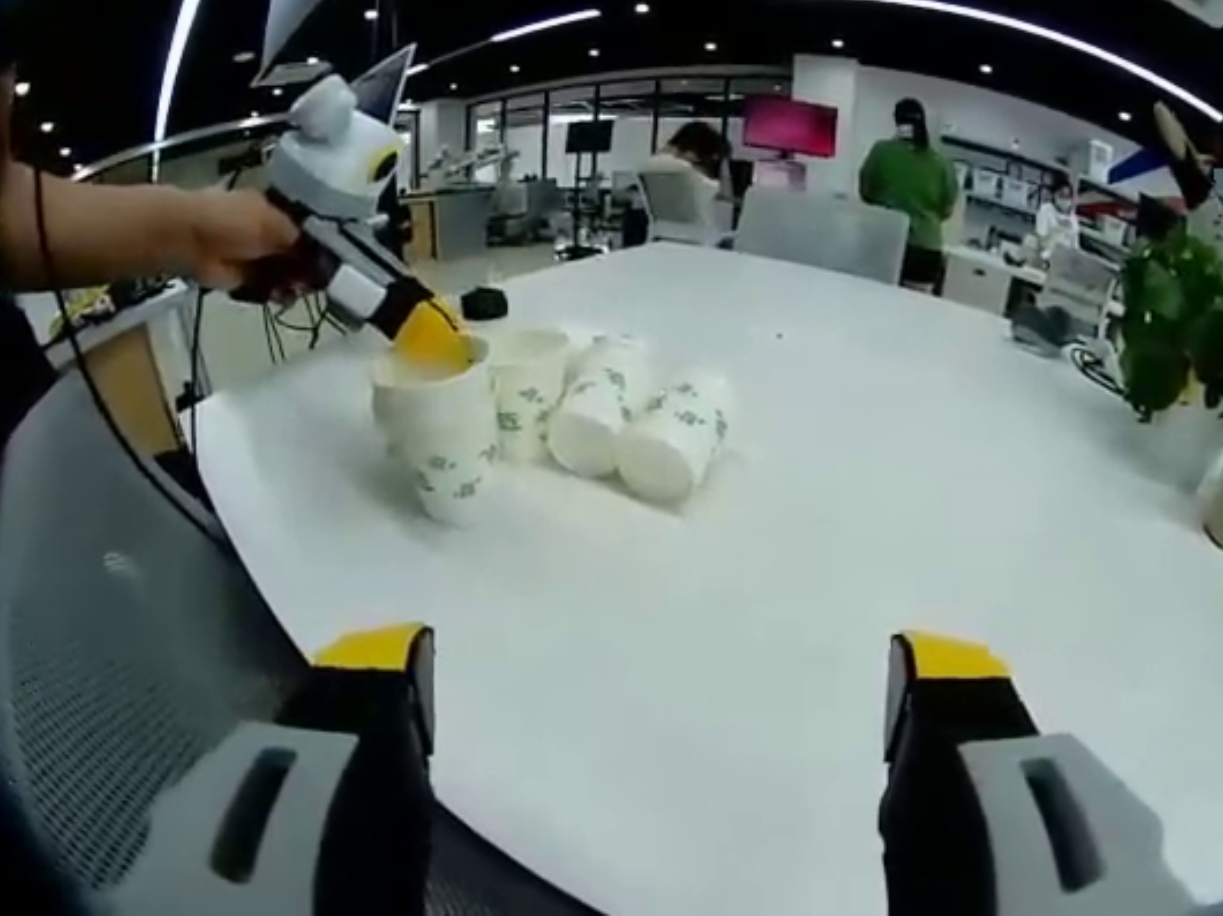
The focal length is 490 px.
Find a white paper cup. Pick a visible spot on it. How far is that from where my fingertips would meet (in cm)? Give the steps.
Where the fingertips would meet: at (696, 600), depth: about 12.8 cm
White paper cup: at (529, 361), depth: about 31.5 cm
Forward = object depth - fingertip depth = 31.5 - 12.8 = 18.7 cm
Right of the fingertips: about -9.5 cm
Down from the fingertips: about -8.3 cm
Total distance = sqrt(forward^2 + right^2 + down^2) = sqrt(18.7^2 + (-9.5)^2 + (-8.3)^2) = 22.6 cm
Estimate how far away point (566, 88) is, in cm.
486.6
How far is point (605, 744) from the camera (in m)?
0.165
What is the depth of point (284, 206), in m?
0.198
